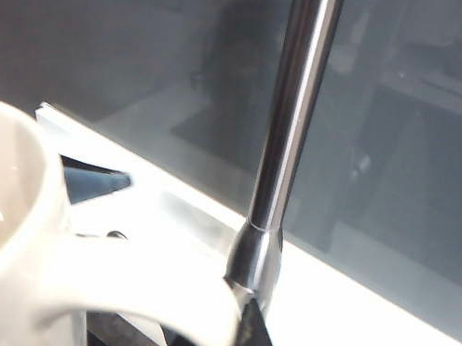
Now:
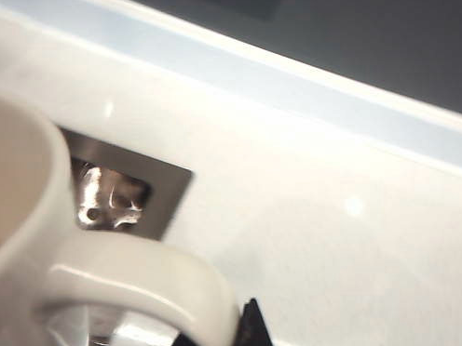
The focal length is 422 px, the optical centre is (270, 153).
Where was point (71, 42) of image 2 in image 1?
[345, 338]
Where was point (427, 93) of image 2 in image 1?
out of view
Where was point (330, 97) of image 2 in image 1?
out of view
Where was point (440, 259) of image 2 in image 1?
out of view
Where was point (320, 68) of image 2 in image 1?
out of view
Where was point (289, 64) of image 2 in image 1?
out of view
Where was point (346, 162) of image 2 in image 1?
out of view
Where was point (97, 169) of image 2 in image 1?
out of view
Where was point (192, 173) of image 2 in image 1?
out of view
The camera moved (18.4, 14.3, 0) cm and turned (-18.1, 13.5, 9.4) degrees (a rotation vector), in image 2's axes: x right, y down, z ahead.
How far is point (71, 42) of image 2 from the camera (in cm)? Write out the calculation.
In image 1: (345, 338)
Lens distortion: small
With the camera's turn undone = (345, 338) rotated by (18.1, -13.5, -9.4) degrees = (259, 187)
Parallax in x = 259 − 71 = 188 px
Pixels from centre = 259 − 270 = -11 px
Depth = (focal length × move right − pixels from centre × move ahead) / parallax = (422 × 18.4 − (-11) × 0) / 188 = (7764.8 − 0) / 188 = 7764.8 / 188 = 41.3 cm
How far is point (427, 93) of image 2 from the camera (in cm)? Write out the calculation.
In image 1: out of view, so can't triangulate
Depth ≈ 38.8 cm
